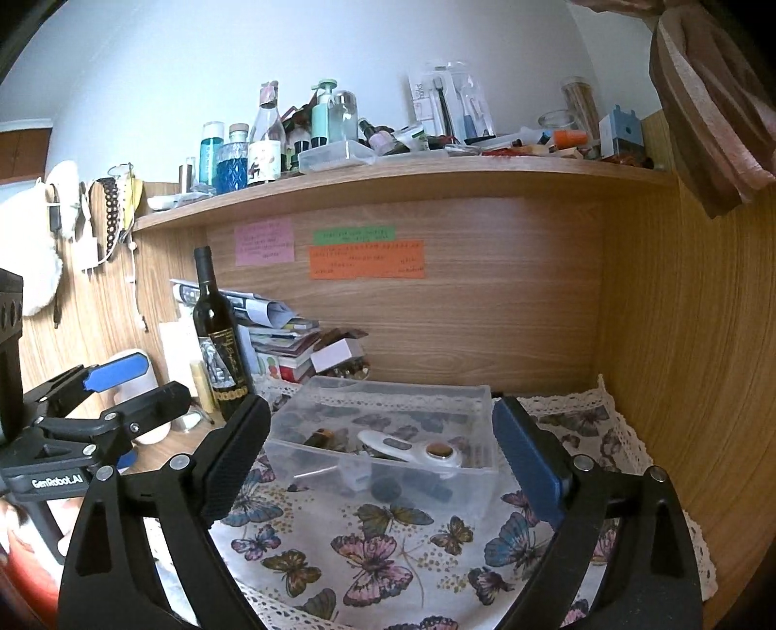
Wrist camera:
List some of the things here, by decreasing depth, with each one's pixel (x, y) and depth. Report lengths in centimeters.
1. pink paper note: [269, 242], 53.3 cm
2. book: [297, 323], 51.8 cm
3. green paper note: [364, 234], 48.8 cm
4. orange paper note: [405, 259], 48.4 cm
5. small white box: [342, 350], 48.1 cm
6. book: [271, 366], 47.3 cm
7. dark wine bottle: [212, 313], 39.2 cm
8. blue liquid bottle: [213, 132], 38.3 cm
9. white handheld device: [429, 454], 30.5 cm

